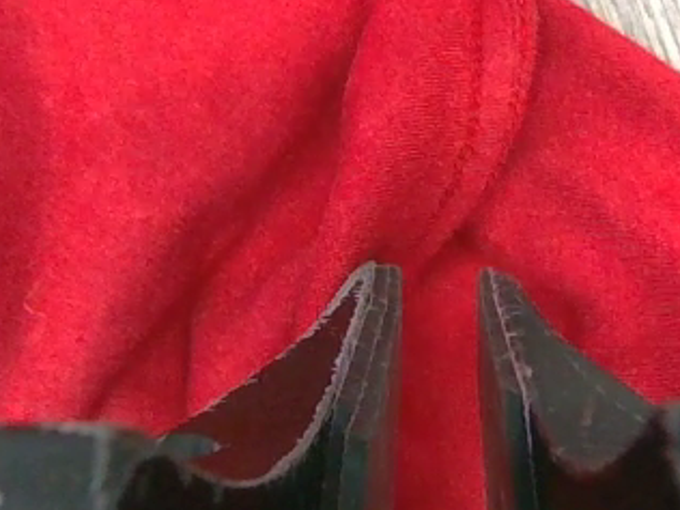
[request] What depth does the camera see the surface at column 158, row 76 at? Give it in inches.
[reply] It's 6.2 in away.
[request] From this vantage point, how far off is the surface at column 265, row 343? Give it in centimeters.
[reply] 16.9 cm.
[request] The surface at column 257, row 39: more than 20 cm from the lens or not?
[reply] no
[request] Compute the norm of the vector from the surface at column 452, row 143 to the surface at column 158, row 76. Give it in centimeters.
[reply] Estimated: 5.5 cm.
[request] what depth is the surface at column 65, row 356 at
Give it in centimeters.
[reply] Somewhere near 16.1 cm.
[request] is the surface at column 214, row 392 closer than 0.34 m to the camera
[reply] yes
